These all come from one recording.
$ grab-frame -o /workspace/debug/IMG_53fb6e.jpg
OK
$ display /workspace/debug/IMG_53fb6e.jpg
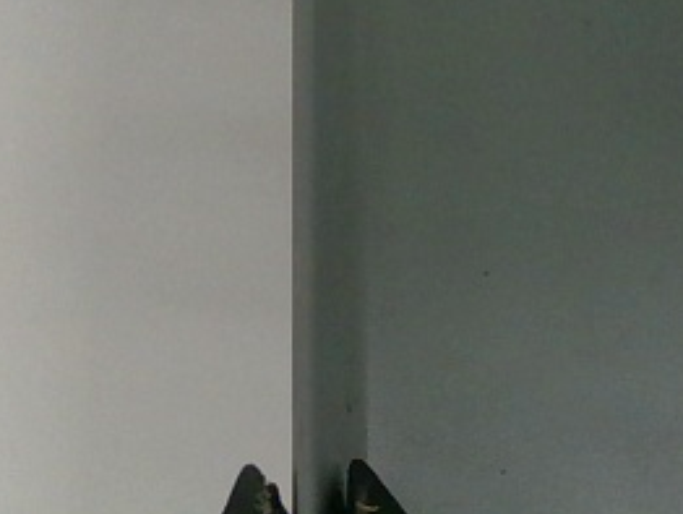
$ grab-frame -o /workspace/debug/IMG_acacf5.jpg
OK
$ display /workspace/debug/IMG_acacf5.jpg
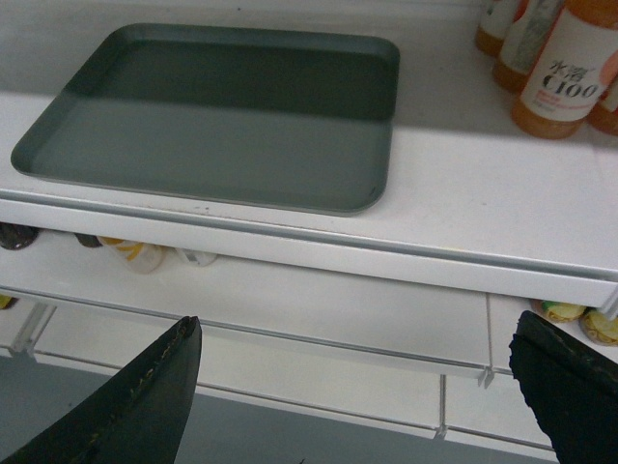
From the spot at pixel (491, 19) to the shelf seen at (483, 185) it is 19.8 centimeters.
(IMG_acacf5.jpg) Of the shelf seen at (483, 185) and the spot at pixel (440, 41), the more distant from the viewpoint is the spot at pixel (440, 41).
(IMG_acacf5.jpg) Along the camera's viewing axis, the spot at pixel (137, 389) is 7.2 centimeters out.
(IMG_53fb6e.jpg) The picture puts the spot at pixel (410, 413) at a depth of 11.4 centimeters.
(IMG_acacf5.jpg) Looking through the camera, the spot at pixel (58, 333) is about 85.0 centimeters away.
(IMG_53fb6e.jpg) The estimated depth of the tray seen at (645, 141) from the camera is 12.7 centimeters.
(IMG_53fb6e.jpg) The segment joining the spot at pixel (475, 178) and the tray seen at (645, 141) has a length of 2.1 centimeters.
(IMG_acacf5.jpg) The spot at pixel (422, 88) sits 40.6 centimeters from the camera.
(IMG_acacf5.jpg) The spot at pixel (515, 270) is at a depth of 29.3 centimeters.
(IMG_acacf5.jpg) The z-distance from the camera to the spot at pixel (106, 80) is 43.7 centimeters.
